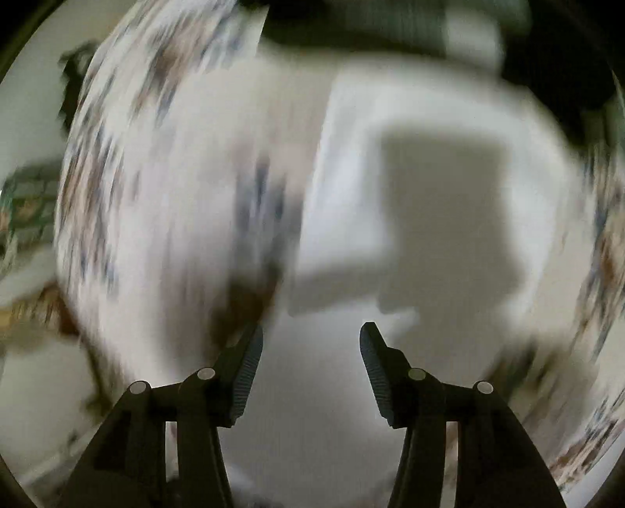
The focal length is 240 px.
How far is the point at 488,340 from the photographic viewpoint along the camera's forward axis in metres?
0.155

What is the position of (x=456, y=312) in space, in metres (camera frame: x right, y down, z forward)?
(0.115, 0.035, 0.161)

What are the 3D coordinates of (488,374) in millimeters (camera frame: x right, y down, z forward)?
(164, 98, 158)

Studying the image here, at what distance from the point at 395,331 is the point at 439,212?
0.097 metres

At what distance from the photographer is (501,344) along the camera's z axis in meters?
0.152

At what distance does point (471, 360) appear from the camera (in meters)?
0.162

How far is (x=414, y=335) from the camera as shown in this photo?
17.3 centimetres

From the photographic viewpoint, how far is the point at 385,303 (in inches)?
6.91

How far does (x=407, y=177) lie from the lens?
0.158 meters

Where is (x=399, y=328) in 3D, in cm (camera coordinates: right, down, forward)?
(7.1, 4.7, 17.5)

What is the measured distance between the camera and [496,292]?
0.488ft

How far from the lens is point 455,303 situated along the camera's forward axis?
16.0cm

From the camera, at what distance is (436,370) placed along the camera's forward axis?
17.2 cm
